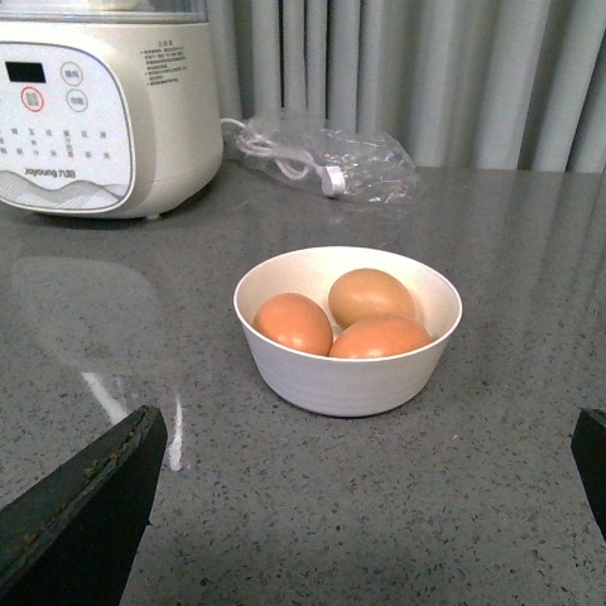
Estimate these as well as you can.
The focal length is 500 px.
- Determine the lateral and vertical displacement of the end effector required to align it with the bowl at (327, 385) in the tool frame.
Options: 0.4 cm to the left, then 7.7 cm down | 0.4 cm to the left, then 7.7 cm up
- 0.4 cm to the left, then 7.7 cm down
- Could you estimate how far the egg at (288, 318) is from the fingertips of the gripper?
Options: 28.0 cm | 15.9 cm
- 15.9 cm
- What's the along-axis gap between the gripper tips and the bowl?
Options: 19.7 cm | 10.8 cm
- 10.8 cm
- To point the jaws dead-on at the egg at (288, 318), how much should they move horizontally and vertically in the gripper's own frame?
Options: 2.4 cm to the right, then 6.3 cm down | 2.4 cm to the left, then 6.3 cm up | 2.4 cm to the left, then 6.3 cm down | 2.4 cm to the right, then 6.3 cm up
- 2.4 cm to the left, then 6.3 cm down
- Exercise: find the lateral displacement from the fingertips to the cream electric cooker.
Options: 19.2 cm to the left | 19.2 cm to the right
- 19.2 cm to the left
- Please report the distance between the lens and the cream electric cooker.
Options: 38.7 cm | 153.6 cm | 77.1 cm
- 38.7 cm
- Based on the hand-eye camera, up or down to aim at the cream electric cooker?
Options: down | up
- up
